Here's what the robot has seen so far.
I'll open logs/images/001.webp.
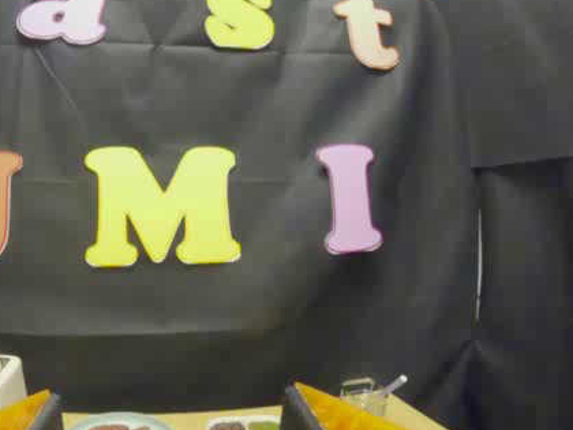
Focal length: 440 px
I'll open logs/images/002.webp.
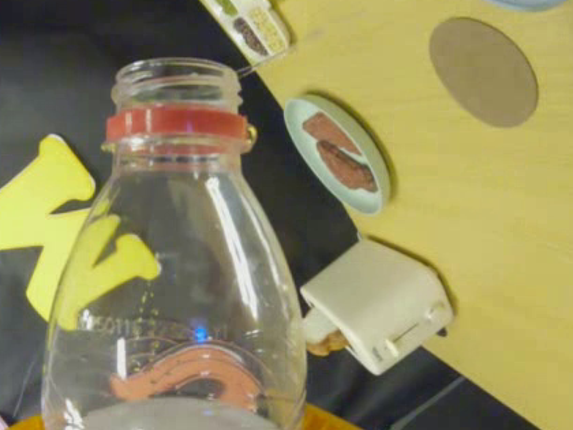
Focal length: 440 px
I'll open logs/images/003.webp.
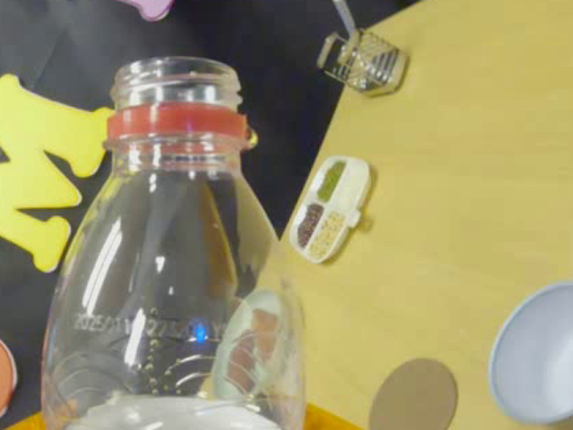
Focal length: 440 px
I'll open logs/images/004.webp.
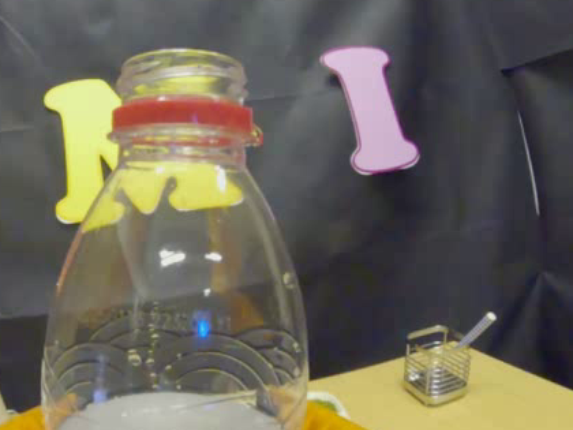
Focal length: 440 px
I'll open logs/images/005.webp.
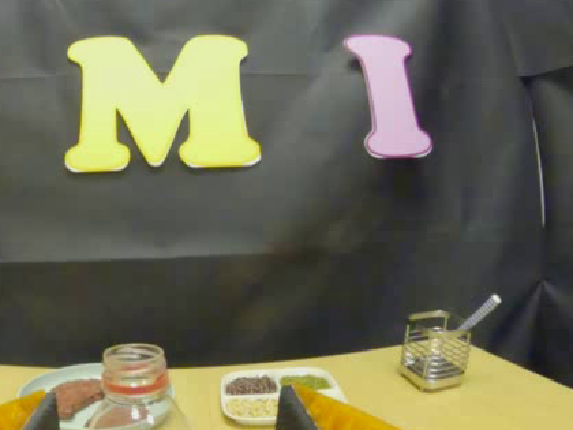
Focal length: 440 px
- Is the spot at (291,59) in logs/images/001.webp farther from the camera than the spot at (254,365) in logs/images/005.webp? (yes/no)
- yes
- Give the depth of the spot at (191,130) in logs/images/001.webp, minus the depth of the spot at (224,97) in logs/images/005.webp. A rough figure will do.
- 198 millimetres
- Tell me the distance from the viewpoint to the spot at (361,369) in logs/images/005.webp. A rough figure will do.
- 679 millimetres
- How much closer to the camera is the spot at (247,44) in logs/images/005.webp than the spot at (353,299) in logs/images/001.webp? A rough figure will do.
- 277 millimetres
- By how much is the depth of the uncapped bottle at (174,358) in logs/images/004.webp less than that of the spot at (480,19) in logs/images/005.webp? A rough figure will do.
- 874 millimetres
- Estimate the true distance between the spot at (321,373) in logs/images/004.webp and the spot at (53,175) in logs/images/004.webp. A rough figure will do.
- 665 millimetres
